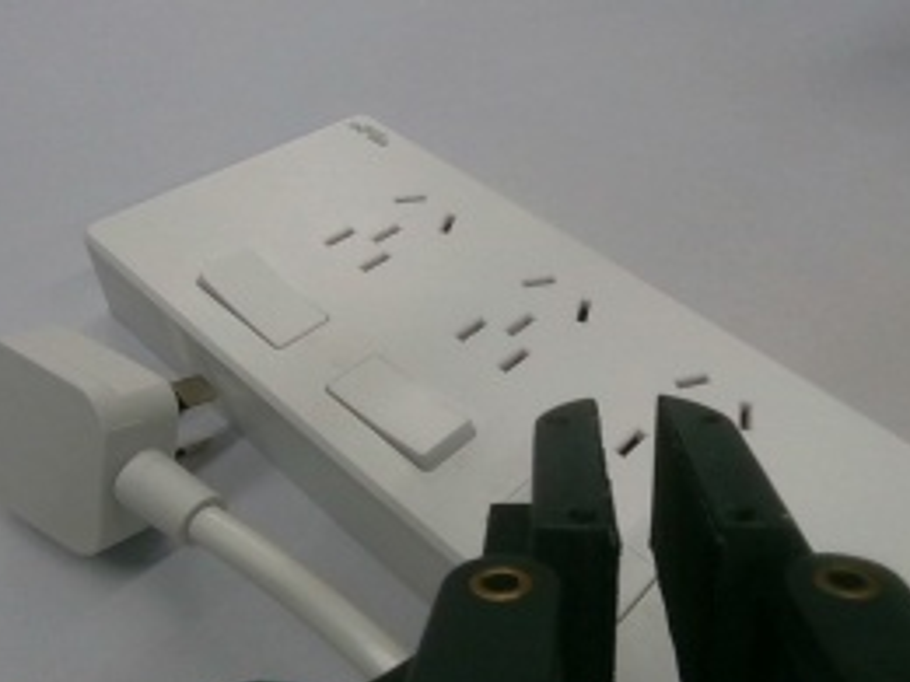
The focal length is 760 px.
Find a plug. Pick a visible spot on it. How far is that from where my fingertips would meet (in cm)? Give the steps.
Where the fingertips would meet: pixel (615, 463), depth ≈ 11.2 cm
Plug: pixel (75, 410), depth ≈ 12.8 cm
Forward = object depth - fingertip depth = 12.8 - 11.2 = 1.6 cm
Right of the fingertips ≈ -9.0 cm
Down from the fingertips ≈ -0.8 cm
Total distance = √(forward² + right² + down²) = √(1.6² + (-9.0)² + (-0.8)²) = 9.2 cm
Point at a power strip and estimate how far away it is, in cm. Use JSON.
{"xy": [390, 313], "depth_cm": 16.5}
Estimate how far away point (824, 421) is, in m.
0.159
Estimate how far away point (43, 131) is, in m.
0.234
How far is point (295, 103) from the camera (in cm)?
26.0
